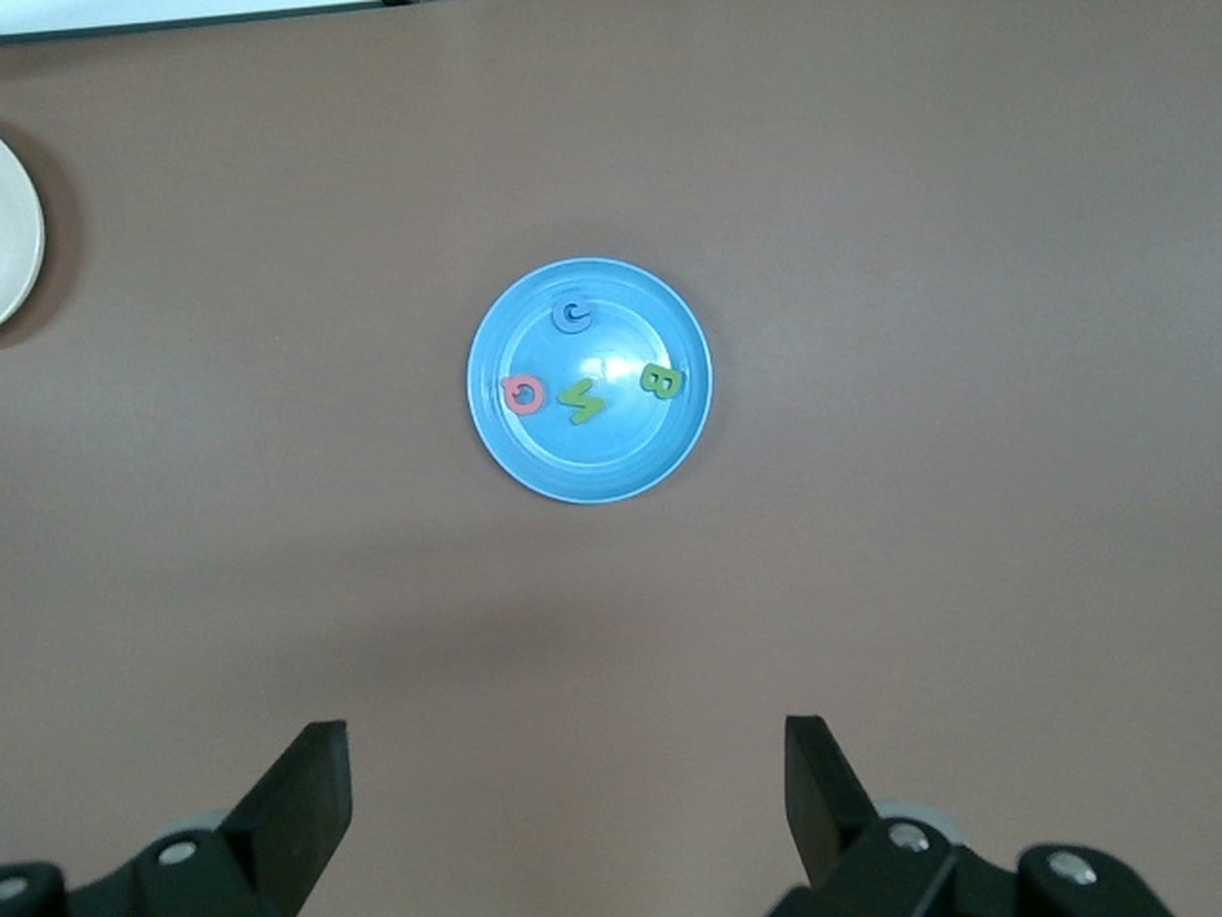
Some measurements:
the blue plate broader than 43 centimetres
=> no
